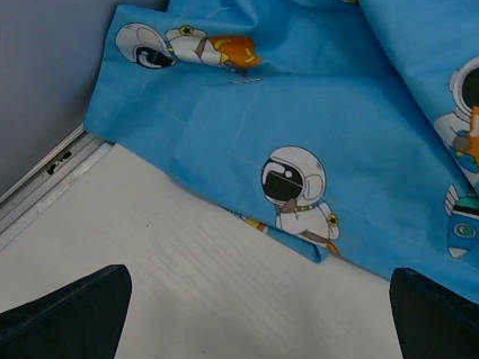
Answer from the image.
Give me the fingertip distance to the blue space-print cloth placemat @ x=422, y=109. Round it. around 13 cm
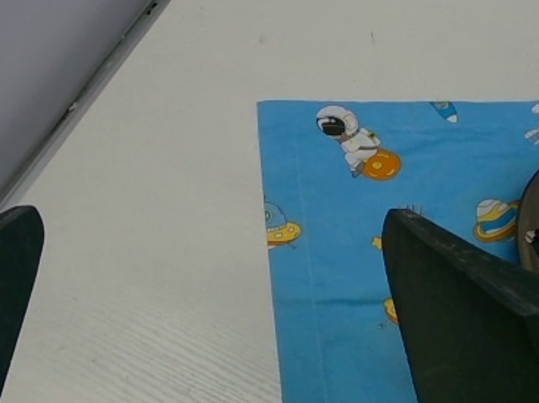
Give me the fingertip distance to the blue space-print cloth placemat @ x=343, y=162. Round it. around 33 cm
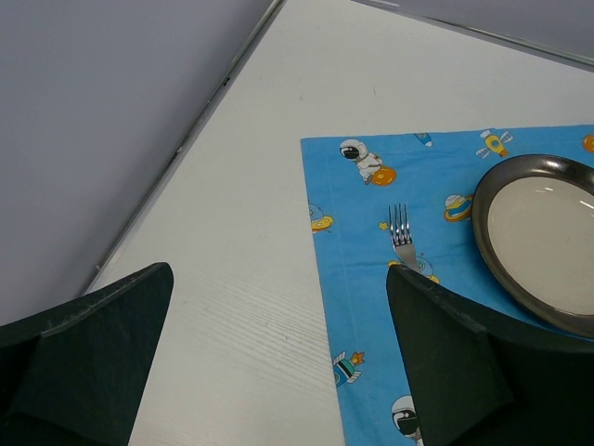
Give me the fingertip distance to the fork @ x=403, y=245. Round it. around 29 cm
